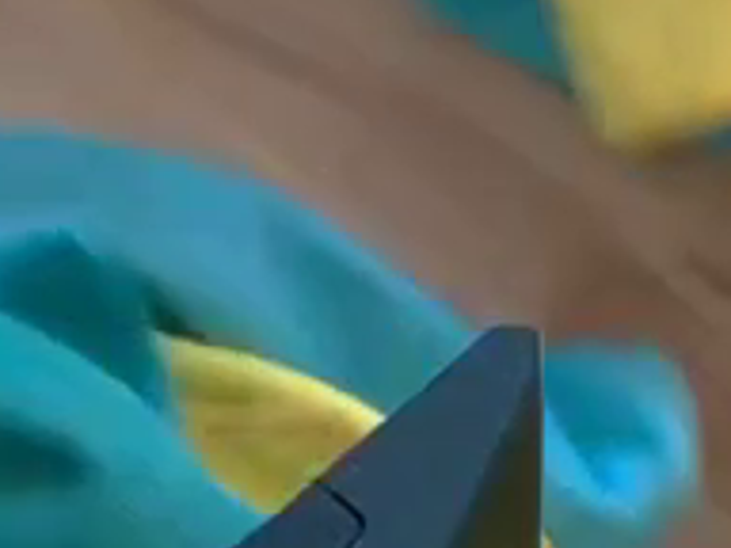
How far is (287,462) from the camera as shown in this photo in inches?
10.84

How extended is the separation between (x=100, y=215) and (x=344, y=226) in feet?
0.198

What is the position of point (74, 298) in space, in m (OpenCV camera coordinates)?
(-0.063, 0.005, 0.292)

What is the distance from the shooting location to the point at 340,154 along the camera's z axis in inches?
13.10

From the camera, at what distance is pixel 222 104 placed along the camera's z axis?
0.341 meters

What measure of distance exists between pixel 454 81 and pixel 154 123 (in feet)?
0.267

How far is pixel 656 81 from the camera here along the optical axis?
0.276m

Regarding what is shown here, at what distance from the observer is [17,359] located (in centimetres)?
24.4

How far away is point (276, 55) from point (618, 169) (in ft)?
0.322

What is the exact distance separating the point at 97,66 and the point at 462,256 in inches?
4.48

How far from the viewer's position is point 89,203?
0.316 metres

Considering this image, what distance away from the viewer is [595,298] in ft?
1.032

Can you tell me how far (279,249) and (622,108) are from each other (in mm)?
91

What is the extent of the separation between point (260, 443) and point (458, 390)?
0.193 m

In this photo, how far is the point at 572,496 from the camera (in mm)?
271

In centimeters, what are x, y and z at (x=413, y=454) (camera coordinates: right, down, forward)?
(0.3, 1.1, 8.0)

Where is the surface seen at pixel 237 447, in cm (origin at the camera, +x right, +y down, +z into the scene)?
(-2.6, 3.7, 28.1)

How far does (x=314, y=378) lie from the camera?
0.293 m
